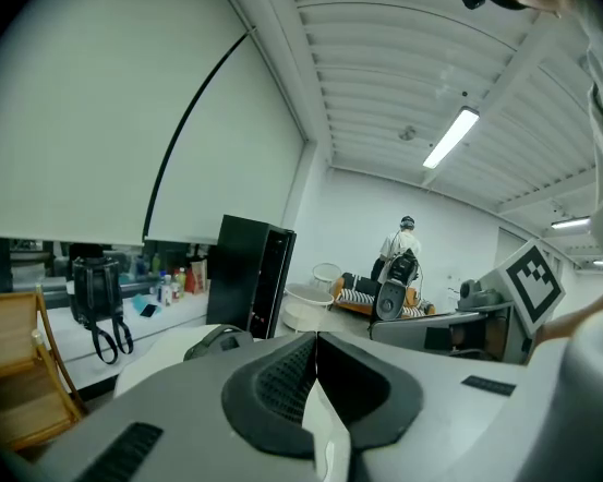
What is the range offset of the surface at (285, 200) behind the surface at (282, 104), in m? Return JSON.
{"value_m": 0.8}
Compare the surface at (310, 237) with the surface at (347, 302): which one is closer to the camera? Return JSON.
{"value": "surface at (347, 302)"}
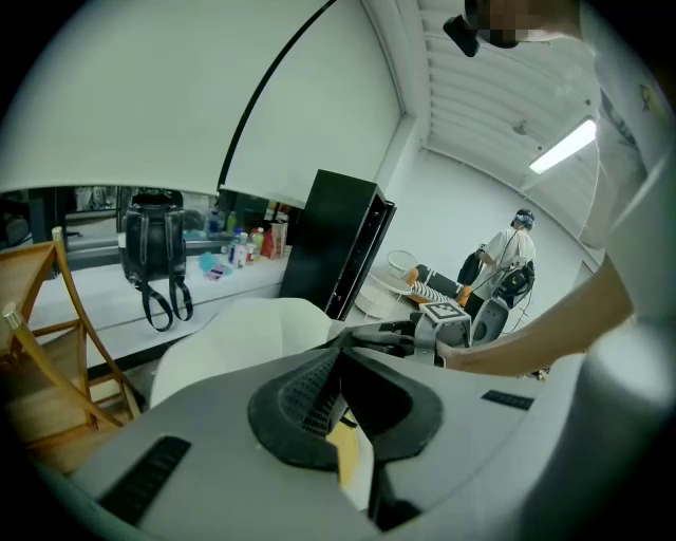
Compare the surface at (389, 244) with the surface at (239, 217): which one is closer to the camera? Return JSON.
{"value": "surface at (239, 217)"}
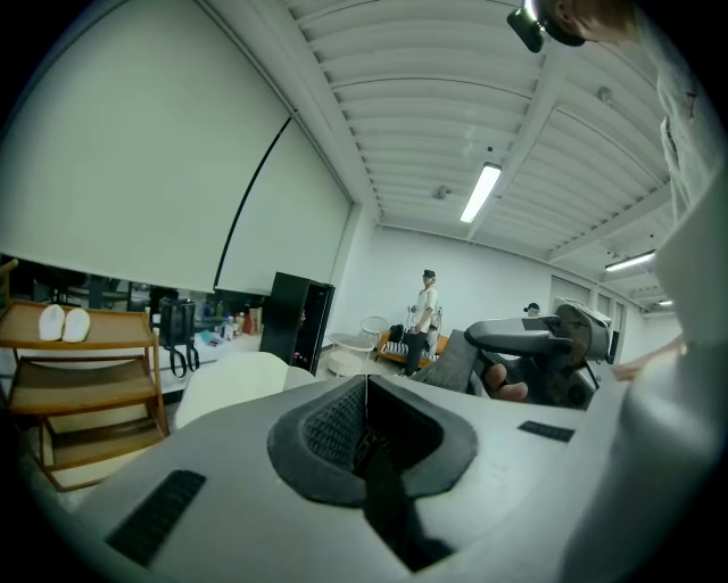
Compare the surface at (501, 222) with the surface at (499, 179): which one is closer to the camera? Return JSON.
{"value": "surface at (499, 179)"}
